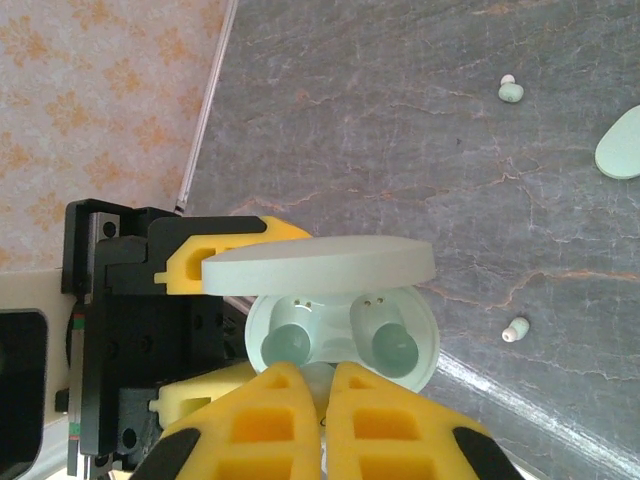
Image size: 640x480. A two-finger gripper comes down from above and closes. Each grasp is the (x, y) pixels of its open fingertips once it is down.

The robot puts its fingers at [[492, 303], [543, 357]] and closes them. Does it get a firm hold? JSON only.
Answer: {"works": true}

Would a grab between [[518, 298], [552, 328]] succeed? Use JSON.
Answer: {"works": false, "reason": "misses"}

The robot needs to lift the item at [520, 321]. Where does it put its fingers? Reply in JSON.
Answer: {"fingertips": [[502, 314], [535, 344]]}

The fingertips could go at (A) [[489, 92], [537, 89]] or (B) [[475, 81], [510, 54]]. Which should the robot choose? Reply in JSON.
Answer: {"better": "A", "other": "misses"}

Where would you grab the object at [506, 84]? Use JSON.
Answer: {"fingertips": [[488, 103], [532, 79]]}

